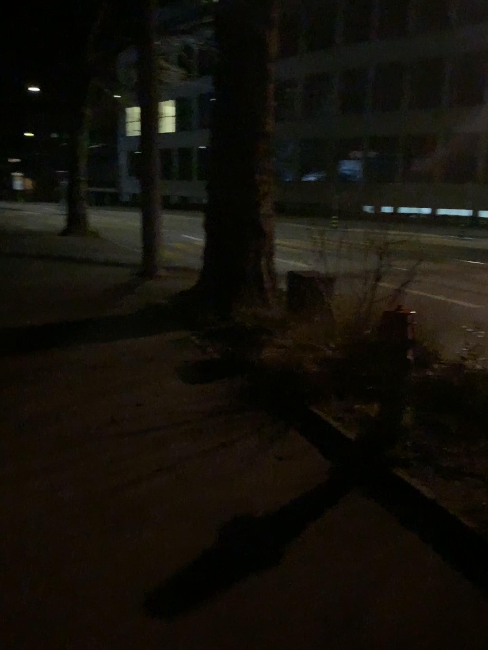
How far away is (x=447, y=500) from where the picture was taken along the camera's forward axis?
8.56 ft

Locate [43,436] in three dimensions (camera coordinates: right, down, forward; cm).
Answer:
(-125, 74, 338)

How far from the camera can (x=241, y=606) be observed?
79.1 inches

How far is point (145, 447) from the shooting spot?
3.29m

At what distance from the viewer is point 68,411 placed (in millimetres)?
3777

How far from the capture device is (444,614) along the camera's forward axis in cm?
199

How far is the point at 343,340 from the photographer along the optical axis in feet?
14.4

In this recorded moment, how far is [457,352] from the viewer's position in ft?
14.0

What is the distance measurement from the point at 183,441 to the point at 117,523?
2.99ft

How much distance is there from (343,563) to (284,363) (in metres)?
2.24

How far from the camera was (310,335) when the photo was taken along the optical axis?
177 inches

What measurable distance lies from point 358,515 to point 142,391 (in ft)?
6.92

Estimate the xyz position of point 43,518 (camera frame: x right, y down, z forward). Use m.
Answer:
(-0.93, 0.93, 2.52)

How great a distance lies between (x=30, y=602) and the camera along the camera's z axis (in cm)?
201

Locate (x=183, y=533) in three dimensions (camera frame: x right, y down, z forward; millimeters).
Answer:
(-269, 968, 2434)
